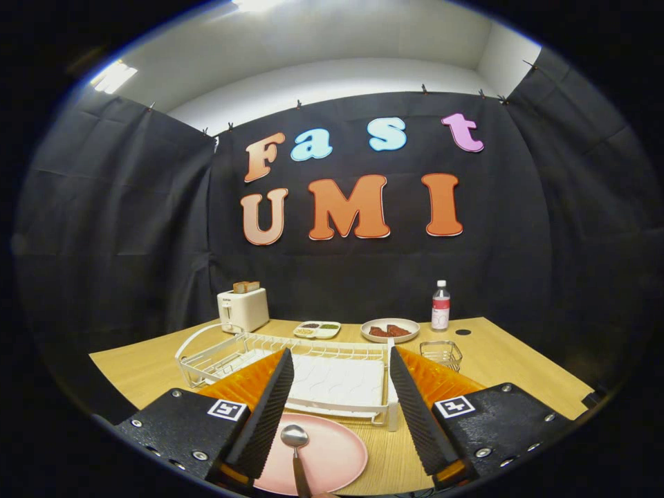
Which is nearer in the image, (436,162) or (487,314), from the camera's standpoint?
(487,314)

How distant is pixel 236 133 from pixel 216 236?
0.76 metres

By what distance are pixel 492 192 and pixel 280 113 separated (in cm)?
122.9

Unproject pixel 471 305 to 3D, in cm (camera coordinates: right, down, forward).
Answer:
(57.2, 26.1, 77.7)

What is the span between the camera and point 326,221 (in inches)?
38.35

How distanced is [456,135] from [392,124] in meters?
0.31

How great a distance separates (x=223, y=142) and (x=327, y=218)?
98.2 centimetres

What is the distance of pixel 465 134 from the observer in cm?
80.3

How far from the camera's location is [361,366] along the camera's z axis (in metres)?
0.45

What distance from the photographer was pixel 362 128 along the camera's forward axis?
948mm

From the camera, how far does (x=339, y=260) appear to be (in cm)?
94.9

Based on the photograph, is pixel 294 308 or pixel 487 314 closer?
pixel 487 314

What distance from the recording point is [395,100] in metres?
0.90

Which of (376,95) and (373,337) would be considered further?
(376,95)

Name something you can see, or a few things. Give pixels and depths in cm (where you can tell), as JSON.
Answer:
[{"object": "metal spoon", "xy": [294, 443]}, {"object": "white wire dish rack", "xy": [337, 380]}, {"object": "round pink plate", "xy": [333, 456]}, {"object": "bottle", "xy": [440, 306], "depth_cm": 64.8}]

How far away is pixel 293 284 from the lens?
100.6 cm

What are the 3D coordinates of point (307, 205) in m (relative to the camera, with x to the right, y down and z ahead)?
(-0.112, -0.225, 1.005)

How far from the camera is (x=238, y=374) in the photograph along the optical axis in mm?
97
